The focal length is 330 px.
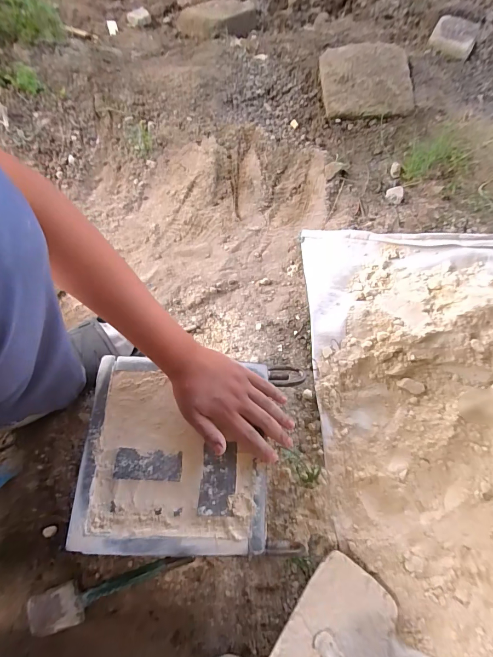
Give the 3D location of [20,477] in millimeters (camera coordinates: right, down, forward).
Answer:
(-356, 235, 523)

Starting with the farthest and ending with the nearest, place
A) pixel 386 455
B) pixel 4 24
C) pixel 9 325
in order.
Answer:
1. pixel 4 24
2. pixel 386 455
3. pixel 9 325

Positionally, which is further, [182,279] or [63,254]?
[182,279]

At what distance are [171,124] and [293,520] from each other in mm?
852

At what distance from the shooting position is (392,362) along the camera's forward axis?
594mm

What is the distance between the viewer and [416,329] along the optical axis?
0.593m

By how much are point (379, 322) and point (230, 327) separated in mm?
275

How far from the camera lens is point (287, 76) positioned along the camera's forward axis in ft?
2.829

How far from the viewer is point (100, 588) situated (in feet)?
1.576

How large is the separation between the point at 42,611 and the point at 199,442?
339 mm

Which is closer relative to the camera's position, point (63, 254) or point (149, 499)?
point (63, 254)

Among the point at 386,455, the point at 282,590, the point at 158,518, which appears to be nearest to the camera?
the point at 158,518

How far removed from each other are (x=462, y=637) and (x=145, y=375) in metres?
0.582

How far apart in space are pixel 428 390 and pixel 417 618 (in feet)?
1.111

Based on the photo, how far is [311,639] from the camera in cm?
41.7

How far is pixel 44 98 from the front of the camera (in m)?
0.758

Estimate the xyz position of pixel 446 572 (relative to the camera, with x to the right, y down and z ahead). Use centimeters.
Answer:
(30.0, 36.7, 49.8)

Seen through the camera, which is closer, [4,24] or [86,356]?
[86,356]

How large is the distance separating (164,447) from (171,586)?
231 mm

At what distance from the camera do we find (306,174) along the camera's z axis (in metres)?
0.739

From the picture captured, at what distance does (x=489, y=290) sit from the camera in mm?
630

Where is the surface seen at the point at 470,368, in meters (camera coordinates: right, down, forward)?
(0.394, 0.070, 0.584)

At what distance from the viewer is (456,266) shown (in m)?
0.659
